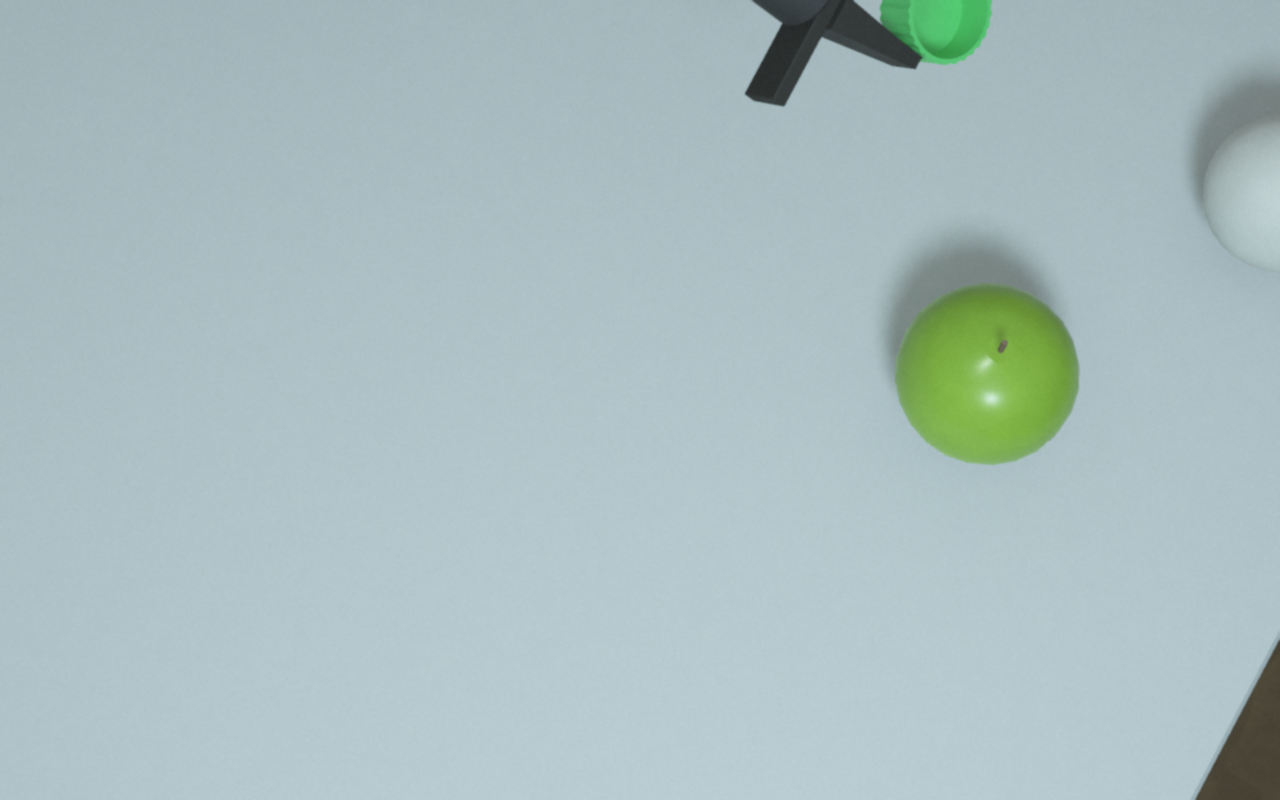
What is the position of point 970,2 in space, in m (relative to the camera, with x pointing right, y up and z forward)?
(0.125, 0.150, 0.752)

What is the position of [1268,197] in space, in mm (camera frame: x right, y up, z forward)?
(255, 82, 806)

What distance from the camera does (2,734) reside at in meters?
0.813

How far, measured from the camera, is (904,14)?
73.0cm

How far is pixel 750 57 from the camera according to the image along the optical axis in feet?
2.918

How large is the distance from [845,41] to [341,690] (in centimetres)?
33.1

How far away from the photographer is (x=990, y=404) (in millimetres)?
781

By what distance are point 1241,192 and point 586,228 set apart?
0.275 meters

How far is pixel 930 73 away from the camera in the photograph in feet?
2.909

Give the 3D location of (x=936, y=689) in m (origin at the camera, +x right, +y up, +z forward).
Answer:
(0.121, -0.119, 0.815)

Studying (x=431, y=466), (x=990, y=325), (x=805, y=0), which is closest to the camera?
(x=805, y=0)

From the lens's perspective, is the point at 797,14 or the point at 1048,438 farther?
the point at 1048,438

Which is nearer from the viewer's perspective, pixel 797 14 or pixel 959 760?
pixel 797 14

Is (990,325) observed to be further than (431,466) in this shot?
No

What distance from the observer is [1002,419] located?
0.782 meters

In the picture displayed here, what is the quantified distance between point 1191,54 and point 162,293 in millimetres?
467

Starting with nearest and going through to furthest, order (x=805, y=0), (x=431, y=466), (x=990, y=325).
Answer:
1. (x=805, y=0)
2. (x=990, y=325)
3. (x=431, y=466)

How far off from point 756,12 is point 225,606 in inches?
13.80

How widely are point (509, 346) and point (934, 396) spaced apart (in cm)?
18.6

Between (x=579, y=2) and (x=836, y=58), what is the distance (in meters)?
0.118

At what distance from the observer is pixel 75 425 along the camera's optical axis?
84.7 centimetres

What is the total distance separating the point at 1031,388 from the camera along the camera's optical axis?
781mm

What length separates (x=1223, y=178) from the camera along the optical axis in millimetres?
821
